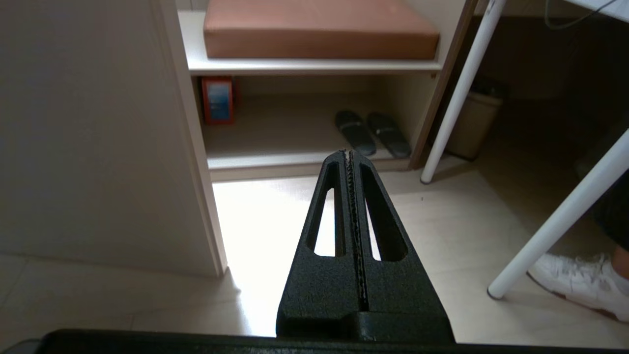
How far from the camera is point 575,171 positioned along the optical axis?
1327 mm

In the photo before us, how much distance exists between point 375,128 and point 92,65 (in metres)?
1.01

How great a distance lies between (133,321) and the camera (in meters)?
0.80

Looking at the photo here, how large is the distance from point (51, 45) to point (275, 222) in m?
0.71

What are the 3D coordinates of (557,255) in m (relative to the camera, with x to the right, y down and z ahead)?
(0.776, 0.242, 1.017)

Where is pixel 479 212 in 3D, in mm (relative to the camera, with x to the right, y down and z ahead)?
(582, 113, 1131)

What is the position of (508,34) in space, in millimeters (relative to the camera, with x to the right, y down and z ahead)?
(926, -701, 1519)

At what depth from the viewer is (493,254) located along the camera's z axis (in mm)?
1003

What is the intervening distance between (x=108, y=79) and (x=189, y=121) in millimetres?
132

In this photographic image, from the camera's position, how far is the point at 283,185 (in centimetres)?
115.5

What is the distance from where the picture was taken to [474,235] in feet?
3.46

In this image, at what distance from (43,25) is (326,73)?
2.121 ft

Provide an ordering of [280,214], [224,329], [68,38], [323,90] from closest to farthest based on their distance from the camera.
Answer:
1. [68,38]
2. [224,329]
3. [280,214]
4. [323,90]

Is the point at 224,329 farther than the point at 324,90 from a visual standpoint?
No

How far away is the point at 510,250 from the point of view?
1.02 metres

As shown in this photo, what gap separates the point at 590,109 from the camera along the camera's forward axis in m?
1.70

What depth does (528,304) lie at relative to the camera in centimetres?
88.8

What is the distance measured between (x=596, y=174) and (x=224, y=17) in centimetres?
96.0

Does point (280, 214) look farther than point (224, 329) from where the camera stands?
Yes

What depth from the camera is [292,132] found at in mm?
1277

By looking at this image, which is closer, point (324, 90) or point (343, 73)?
point (343, 73)

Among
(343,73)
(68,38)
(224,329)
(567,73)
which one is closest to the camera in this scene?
(68,38)

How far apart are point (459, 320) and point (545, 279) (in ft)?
1.02
